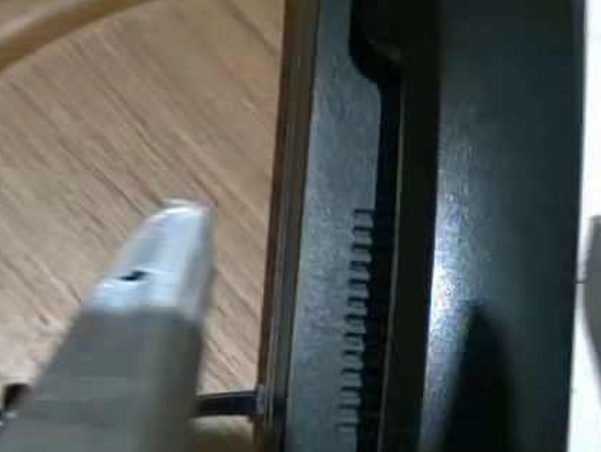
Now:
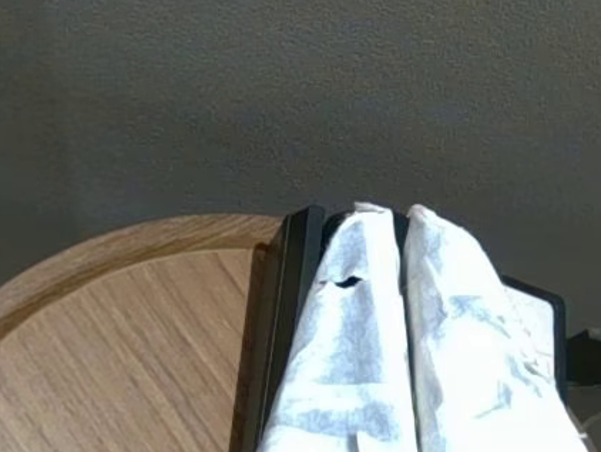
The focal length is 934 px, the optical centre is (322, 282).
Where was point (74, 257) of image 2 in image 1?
out of view
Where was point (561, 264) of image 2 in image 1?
out of view
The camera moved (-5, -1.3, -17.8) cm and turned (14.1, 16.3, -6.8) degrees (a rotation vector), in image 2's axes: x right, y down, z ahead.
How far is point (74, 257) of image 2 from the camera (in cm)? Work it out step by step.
In image 1: out of view, so can't triangulate
Depth ≈ 40.7 cm
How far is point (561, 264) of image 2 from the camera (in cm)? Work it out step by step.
In image 1: out of view, so can't triangulate
Depth ≈ 68.6 cm
